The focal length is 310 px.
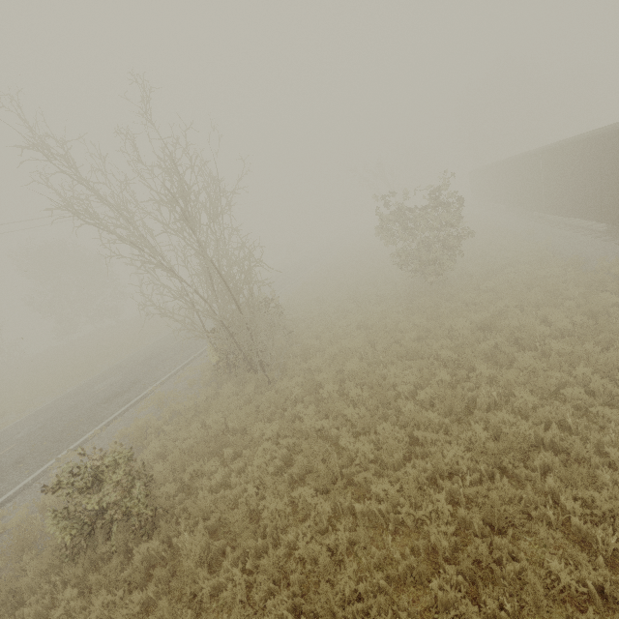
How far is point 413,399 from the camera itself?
8.87 meters

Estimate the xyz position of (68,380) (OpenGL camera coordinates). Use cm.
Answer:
(-1568, -462, -2011)

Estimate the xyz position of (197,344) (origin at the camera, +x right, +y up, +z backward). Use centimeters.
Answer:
(-688, -217, -1906)

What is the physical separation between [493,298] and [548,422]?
25.8 ft

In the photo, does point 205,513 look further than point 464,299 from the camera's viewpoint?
No

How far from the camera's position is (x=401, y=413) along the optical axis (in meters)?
8.00

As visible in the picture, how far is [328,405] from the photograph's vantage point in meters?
8.88

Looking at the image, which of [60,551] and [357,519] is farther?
[60,551]

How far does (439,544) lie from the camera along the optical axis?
16.1 feet

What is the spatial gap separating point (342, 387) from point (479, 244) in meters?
19.0

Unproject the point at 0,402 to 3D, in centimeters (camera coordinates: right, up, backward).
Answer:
(-1963, -593, -1966)

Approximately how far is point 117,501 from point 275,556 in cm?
375

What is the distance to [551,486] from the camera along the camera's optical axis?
527 centimetres

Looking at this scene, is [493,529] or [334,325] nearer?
[493,529]

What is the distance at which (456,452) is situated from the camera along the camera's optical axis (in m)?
6.64

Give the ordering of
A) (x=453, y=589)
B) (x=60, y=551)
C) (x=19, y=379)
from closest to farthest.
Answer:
(x=453, y=589) → (x=60, y=551) → (x=19, y=379)

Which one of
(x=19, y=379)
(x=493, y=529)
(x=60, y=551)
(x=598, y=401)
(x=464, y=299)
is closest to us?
(x=493, y=529)

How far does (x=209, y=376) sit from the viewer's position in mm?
13828

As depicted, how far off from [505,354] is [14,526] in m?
14.2

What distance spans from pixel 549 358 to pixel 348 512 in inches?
260
